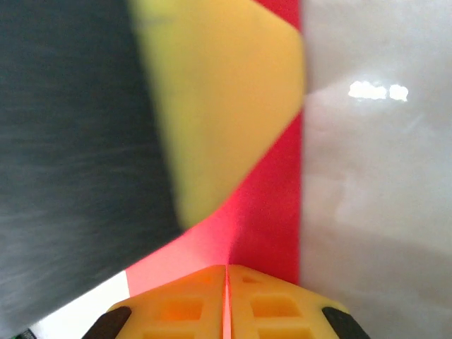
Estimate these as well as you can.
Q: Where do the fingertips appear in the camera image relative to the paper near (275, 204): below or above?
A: In the camera image, the fingertips are below the paper near (275, 204).
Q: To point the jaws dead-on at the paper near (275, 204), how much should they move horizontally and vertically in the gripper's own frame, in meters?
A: 0.013 m right and 0.032 m up, roughly.
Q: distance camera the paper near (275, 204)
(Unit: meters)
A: Looks like 0.076 m.
